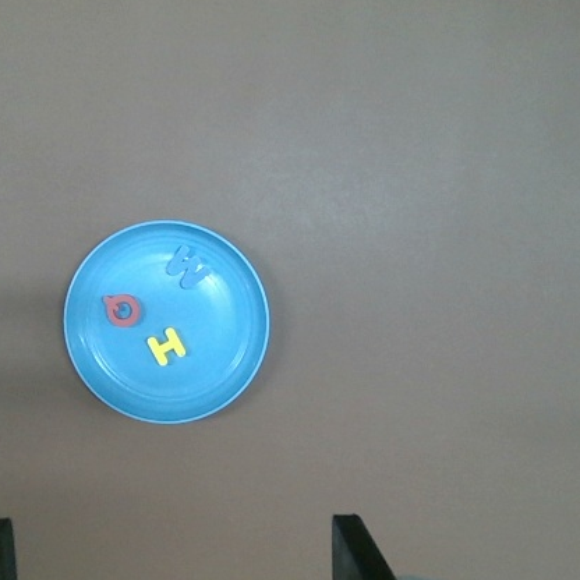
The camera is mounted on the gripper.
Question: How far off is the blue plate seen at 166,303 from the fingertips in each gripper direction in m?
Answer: 0.03m left, 0.04m up and 0.38m forward

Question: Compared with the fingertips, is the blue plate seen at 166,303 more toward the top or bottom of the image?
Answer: top

